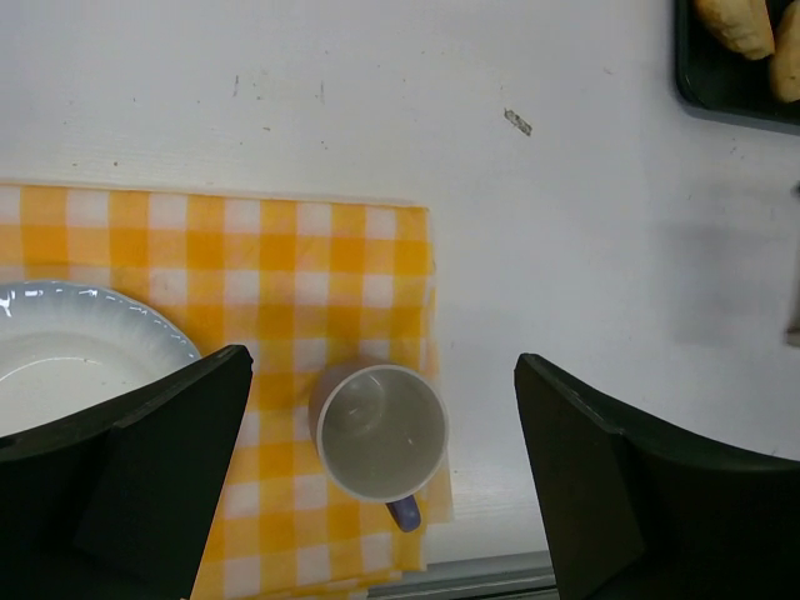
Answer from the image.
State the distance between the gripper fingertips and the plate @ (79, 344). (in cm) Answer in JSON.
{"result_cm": 25.6}

